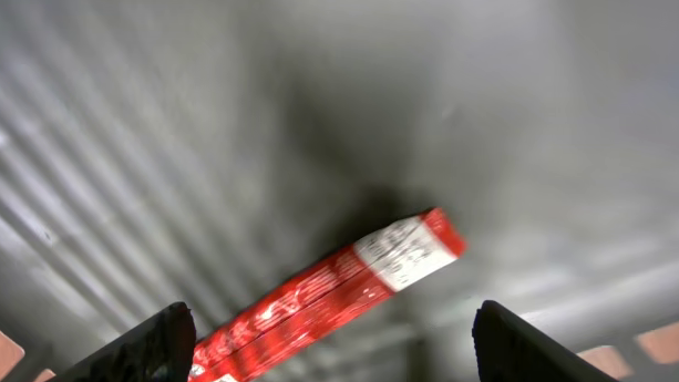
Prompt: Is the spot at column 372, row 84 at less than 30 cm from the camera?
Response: Yes.

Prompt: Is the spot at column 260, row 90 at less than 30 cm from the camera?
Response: Yes.

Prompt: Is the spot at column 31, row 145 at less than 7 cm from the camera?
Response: No.

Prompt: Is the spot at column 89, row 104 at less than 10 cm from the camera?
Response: No.

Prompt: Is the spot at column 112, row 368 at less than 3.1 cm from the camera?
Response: No.

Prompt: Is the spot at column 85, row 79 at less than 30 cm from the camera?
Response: Yes.

